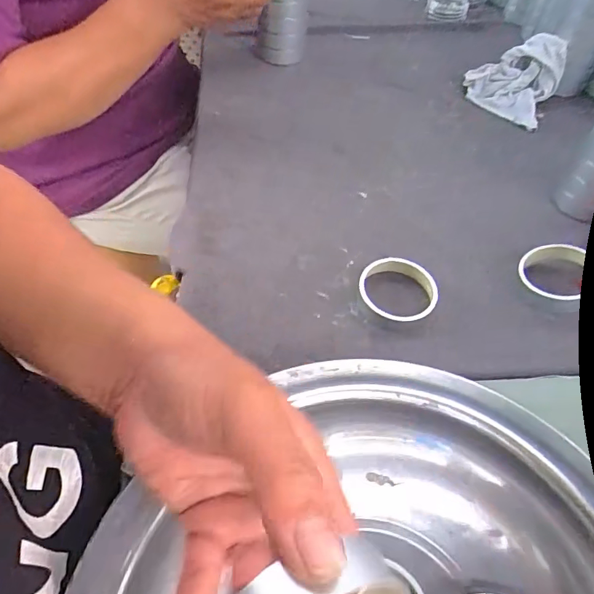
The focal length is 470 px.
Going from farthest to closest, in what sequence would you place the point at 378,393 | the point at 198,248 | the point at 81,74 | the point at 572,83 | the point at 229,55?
the point at 229,55, the point at 572,83, the point at 81,74, the point at 198,248, the point at 378,393

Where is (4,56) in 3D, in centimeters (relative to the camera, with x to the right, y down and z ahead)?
(-28.8, -23.7, 46.5)

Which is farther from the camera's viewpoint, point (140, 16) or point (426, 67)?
point (426, 67)

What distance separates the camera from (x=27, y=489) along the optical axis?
247 mm

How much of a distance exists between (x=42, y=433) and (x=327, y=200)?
1.065 ft

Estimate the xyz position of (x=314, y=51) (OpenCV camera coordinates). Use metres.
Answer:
(0.024, -0.332, 0.639)

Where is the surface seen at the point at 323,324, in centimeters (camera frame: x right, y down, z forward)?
(2.2, 2.3, 39.3)

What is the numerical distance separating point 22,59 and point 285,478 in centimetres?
50.5

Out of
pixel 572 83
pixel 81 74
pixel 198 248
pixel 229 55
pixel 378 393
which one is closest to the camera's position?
pixel 378 393

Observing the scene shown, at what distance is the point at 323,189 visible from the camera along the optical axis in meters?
0.486

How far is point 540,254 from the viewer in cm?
41.5

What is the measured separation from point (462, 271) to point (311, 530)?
339mm

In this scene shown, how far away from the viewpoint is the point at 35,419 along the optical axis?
0.847 feet

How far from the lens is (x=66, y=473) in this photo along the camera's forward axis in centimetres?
26.7

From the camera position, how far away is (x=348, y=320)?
39.3cm

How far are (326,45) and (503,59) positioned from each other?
0.751 ft

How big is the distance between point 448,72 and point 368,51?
11.3 centimetres

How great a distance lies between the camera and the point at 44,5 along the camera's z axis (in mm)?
473

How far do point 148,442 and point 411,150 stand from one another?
0.440m

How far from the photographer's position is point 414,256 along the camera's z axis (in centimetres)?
43.6

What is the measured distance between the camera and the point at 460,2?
658mm

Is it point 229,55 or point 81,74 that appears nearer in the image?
point 81,74
